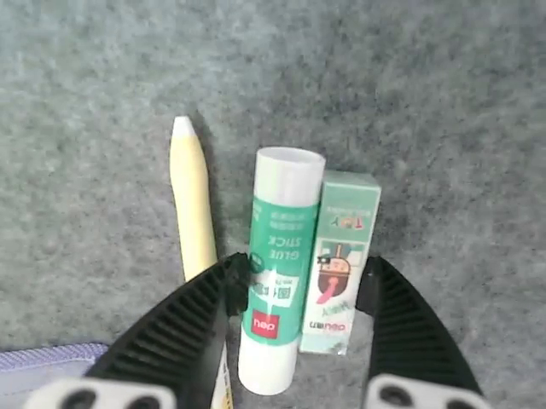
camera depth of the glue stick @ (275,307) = 12.4 centimeters.
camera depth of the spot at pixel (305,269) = 12.3 centimeters.
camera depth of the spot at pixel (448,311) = 13.2 centimeters.
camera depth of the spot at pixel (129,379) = 7.9 centimeters.
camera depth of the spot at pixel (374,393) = 7.2 centimeters.
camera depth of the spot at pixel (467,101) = 11.0 centimeters.
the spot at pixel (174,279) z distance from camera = 13.4 centimeters.
